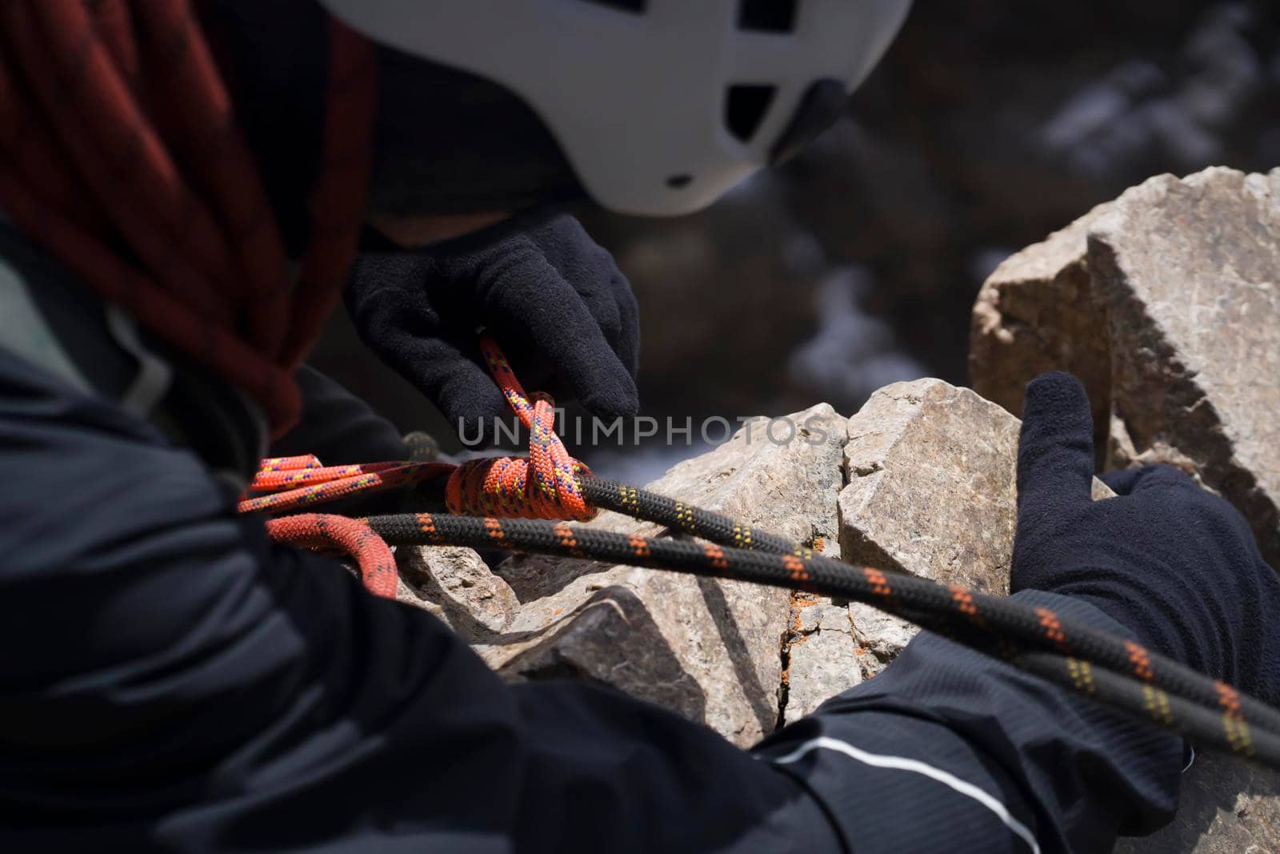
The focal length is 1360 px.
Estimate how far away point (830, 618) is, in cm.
47.7
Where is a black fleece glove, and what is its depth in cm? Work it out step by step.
Position in the image: (515, 307)
Edge pixels: (346, 300), (638, 333)
Size in the image = sqrt((638 - 346)**2 + (333 - 300)**2) = 294 px
True size ~ 11.0 cm
Depth = focal length * true size / size in the image = 1360 * 11.0 / 294 = 50.9 cm
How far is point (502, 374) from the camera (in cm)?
50.6
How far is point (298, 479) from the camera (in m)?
0.473
